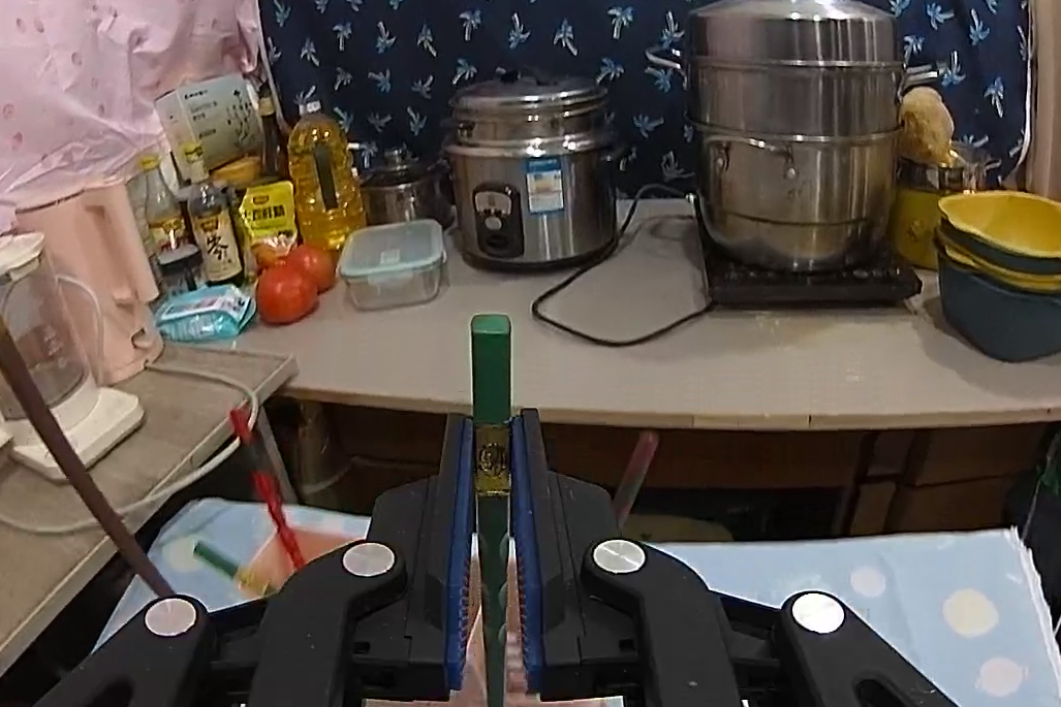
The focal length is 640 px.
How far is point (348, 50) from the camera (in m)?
1.17
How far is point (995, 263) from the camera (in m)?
0.52
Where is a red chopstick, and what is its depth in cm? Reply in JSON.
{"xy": [263, 479], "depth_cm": 33.6}
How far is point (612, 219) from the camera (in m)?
0.94
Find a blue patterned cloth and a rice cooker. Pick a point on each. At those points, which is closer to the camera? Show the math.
Blue patterned cloth: pixel (378, 37), depth: about 114.0 cm
Rice cooker: pixel (533, 149), depth: about 84.4 cm
Comparison: 84.4 < 114.0
Closer: rice cooker
